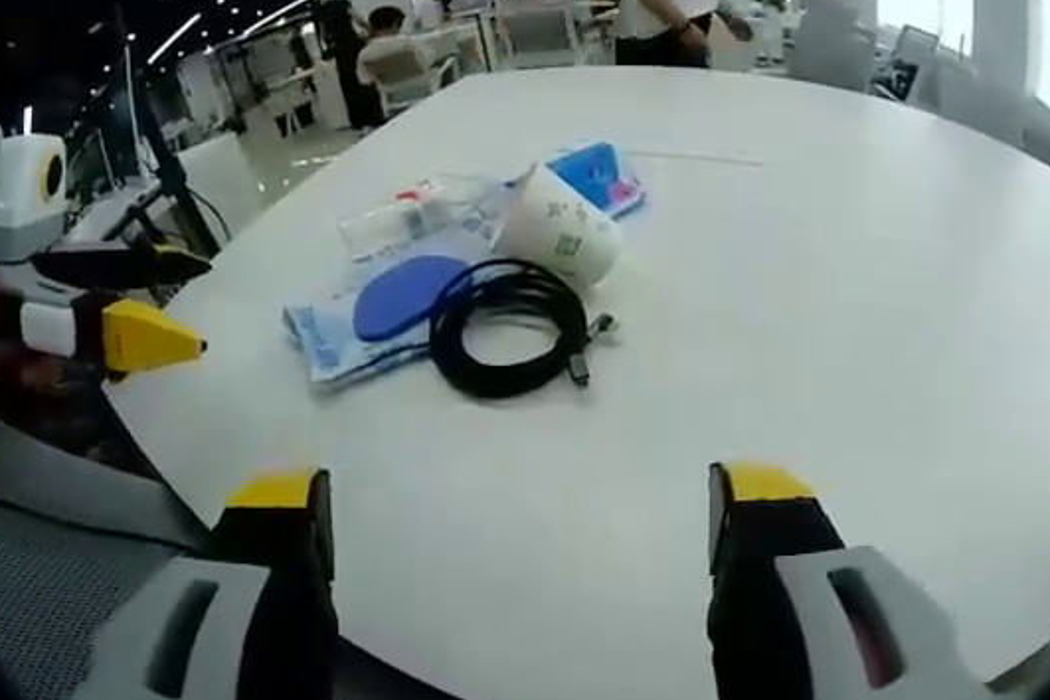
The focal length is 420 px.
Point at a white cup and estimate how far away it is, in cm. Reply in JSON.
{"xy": [552, 228], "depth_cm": 28.4}
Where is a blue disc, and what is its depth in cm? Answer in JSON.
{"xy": [398, 297], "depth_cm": 33.8}
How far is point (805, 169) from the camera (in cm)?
42.8
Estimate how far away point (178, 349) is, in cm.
12.6
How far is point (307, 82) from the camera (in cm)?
401.1
